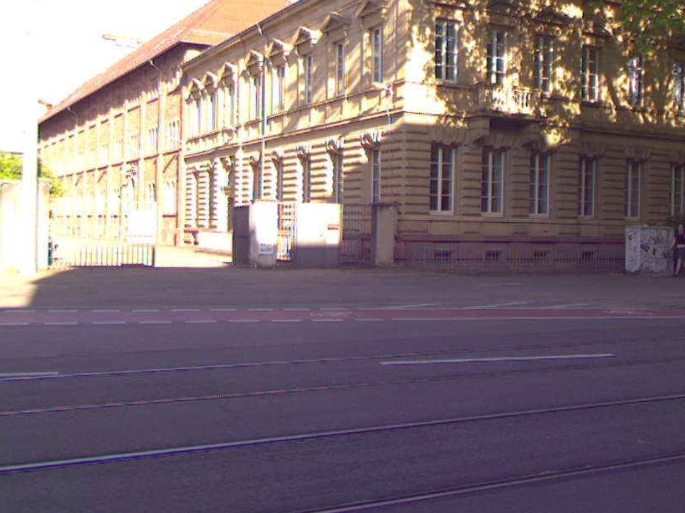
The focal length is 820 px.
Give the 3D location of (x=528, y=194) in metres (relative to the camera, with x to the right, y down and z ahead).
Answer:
(7.29, -2.38, 32.35)

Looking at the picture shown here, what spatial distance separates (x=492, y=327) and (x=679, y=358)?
2963 mm

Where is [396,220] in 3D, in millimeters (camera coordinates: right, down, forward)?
(1773, -1167, 27252)

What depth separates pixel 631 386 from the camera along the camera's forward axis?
7.91 metres

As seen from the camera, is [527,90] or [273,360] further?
[527,90]

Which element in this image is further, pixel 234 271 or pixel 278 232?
pixel 278 232

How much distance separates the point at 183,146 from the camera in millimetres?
47956

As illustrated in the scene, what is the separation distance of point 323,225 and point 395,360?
1754 cm

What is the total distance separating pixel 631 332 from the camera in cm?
1197

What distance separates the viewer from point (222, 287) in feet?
60.3

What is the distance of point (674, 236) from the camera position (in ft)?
90.0

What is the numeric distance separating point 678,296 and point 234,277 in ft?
34.2

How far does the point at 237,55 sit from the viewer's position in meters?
40.0

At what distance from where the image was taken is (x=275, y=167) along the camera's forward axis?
36.9m

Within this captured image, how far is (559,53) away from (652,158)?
641 cm

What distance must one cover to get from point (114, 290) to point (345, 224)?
46.8 ft

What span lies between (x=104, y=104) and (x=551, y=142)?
45243 millimetres

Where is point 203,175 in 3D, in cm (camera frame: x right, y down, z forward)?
(-763, -424, 4495)

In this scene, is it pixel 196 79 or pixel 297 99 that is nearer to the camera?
pixel 297 99

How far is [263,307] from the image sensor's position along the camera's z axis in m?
14.5

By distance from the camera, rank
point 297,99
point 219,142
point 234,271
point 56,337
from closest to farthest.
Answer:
1. point 56,337
2. point 234,271
3. point 297,99
4. point 219,142

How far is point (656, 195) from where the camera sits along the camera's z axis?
33490 mm

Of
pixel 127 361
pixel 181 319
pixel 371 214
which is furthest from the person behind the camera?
pixel 371 214
